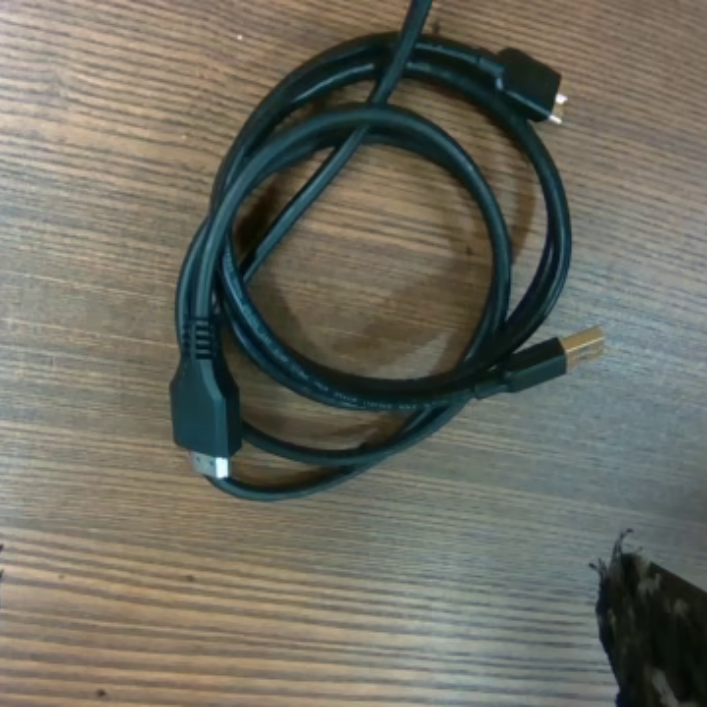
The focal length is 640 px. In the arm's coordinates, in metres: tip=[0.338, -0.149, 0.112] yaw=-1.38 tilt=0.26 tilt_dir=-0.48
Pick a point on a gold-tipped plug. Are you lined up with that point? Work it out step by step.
Gold-tipped plug: at (584, 344)
Spot straight below the gripper: (244, 363)
Gap right in the image ~ 0.099 m
Gap up in the image ~ 0.013 m
Image right, in the arm's axes = (cos(yaw), sin(yaw)) = (cos(-1.38), sin(-1.38)) = (0.190, -0.982)
Image up, in the arm's axes = (-sin(yaw), cos(yaw)) = (0.982, 0.190)
Move = gap right * image right + gap up * image up = 0.099 * (0.190, -0.982) + 0.013 * (0.982, 0.190) = (0.032, -0.095) m
Target = tip + move = (0.338, -0.149) + (0.032, -0.095) = (0.370, -0.244) m
Length of the move = sqrt(0.032**2 + (-0.095)**2) = 0.100 m
Lined up (within 0.02 m)? 0.100 >= 0.02, so no
